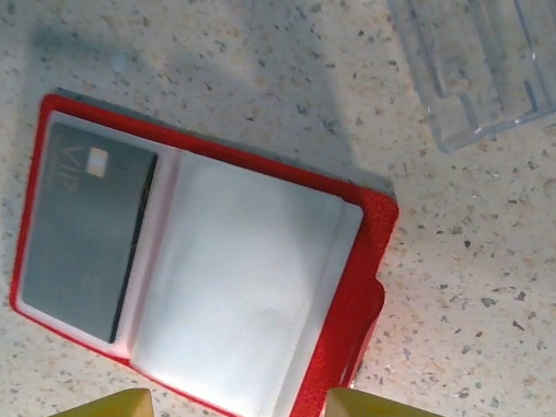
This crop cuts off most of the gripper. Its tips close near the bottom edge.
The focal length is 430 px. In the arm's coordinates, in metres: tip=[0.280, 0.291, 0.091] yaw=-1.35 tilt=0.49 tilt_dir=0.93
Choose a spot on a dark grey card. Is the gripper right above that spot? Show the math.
Dark grey card: at (89, 231)
Going straight down, the gripper lands at: (302, 324)
Offset right in the image ≈ -0.091 m
Offset up in the image ≈ 0.036 m
Image right, in the arm's axes = (cos(yaw), sin(yaw)) = (cos(-1.35), sin(-1.35)) = (0.219, -0.976)
Image up, in the arm's axes = (-sin(yaw), cos(yaw)) = (0.976, 0.219)
Move = offset right × image right + offset up × image up = -0.091 × (0.219, -0.976) + 0.036 × (0.976, 0.219) = (0.015, 0.097) m
New position = tip + move = (0.280, 0.291) + (0.015, 0.097) = (0.295, 0.388) m
Length of the move = √(0.015² + 0.097²) = 0.098 m
Lined up (within 0.02 m)? 0.098 ≥ 0.02, so no
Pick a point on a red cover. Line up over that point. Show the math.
Red cover: at (362, 280)
Going straight down, the gripper lands at: (302, 324)
Offset right in the image ≈ 0.022 m
Offset up in the image ≈ 0.019 m
Image right, in the arm's axes = (cos(yaw), sin(yaw)) = (cos(-1.35), sin(-1.35)) = (0.219, -0.976)
Image up, in the arm's axes = (-sin(yaw), cos(yaw)) = (0.976, 0.219)
Move = offset right × image right + offset up × image up = 0.022 × (0.219, -0.976) + 0.019 × (0.976, 0.219) = (0.023, -0.017) m
New position = tip + move = (0.280, 0.291) + (0.023, -0.017) = (0.303, 0.274) m
Length of the move = √(0.023² + (-0.017)²) = 0.029 m
Lined up already (within 0.02 m)? 0.029 ≥ 0.02, so no
